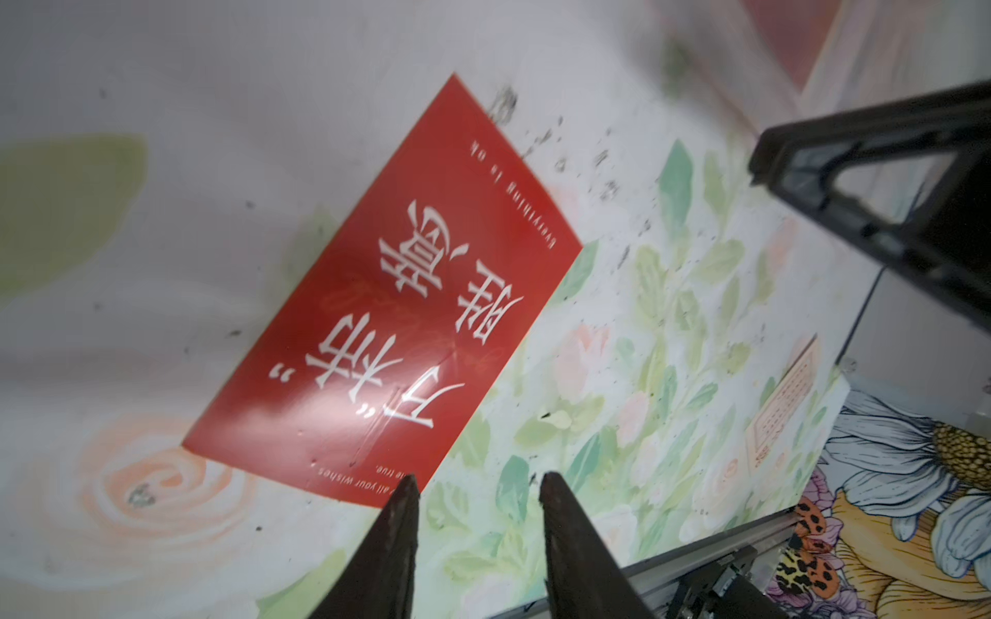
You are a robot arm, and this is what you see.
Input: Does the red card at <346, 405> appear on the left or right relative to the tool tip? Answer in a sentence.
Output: The lateral correction needed for the red card at <346, 405> is to the left.
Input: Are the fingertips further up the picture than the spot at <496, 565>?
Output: Yes.
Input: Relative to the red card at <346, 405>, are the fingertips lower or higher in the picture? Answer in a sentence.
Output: In the picture, the fingertips appear lower than the red card at <346, 405>.
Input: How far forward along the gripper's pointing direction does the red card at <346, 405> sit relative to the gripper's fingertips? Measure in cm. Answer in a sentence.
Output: The forward offset of the red card at <346, 405> from the gripper's fingertips along the approach axis is 4 centimeters.
